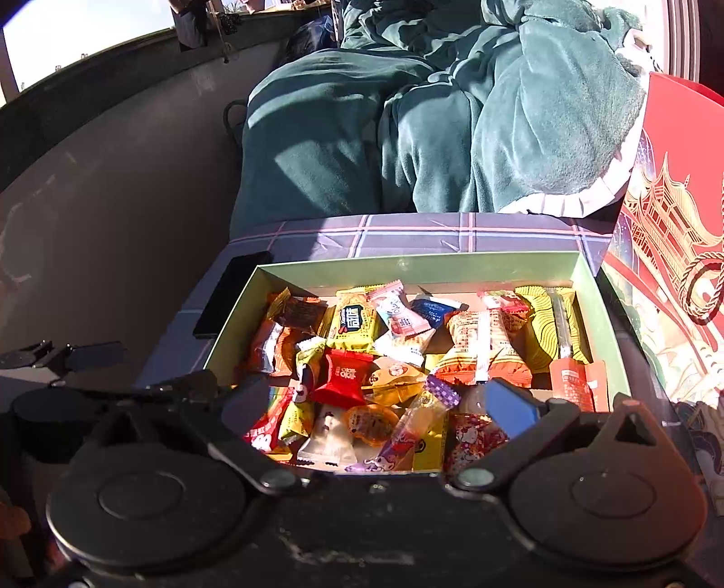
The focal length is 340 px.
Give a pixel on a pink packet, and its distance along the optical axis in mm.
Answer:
[401, 312], 328 mm

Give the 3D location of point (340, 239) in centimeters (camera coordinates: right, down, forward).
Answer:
(-5.3, -8.4, 49.0)

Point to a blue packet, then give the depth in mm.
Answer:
[432,310], 345 mm

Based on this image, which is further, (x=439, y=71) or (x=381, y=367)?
(x=439, y=71)

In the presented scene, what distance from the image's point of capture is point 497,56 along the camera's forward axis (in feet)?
1.51

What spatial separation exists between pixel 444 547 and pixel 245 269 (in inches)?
19.53

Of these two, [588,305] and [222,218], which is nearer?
[588,305]

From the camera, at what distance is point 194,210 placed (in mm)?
1092

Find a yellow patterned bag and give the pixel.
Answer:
(549, 324)

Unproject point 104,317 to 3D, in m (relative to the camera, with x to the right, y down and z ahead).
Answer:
(-0.805, 0.060, 0.754)

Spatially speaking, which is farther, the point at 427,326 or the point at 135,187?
the point at 135,187

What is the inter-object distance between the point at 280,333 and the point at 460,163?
390mm

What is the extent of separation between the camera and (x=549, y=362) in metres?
0.27

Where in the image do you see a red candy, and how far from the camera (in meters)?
(342, 376), 0.298 meters

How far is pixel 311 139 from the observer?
1.794 ft

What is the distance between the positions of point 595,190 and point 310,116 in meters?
0.49

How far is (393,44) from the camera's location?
0.89 m

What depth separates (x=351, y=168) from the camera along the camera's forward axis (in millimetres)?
565

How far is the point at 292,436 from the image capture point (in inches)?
10.51

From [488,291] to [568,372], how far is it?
14.1 centimetres

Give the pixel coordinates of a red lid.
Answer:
(670, 217)

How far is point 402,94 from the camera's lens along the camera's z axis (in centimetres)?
58.8
